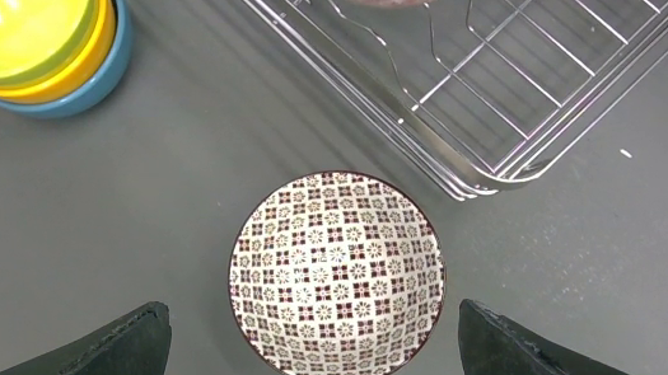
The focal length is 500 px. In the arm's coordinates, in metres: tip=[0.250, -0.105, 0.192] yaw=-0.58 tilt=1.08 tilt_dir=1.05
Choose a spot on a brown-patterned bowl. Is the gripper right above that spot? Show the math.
Brown-patterned bowl: at (339, 277)
Going straight down, the gripper lands at: (339, 331)
Error right in the image: about 0.001 m
Error up in the image: about 0.029 m
Image right, in the arm's axes = (cos(yaw), sin(yaw)) = (cos(-0.58), sin(-0.58)) = (0.836, -0.548)
Image up, in the arm's axes = (-sin(yaw), cos(yaw)) = (0.548, 0.836)
Move = error right * image right + error up * image up = 0.001 * (0.836, -0.548) + 0.029 * (0.548, 0.836) = (0.017, 0.024) m
New position = tip + move = (0.250, -0.105) + (0.017, 0.024) = (0.267, -0.081) m
Distance to move = sqrt(0.017^2 + 0.024^2) = 0.029 m
Lined up (within 0.02 m)? 0.029 >= 0.02, so no
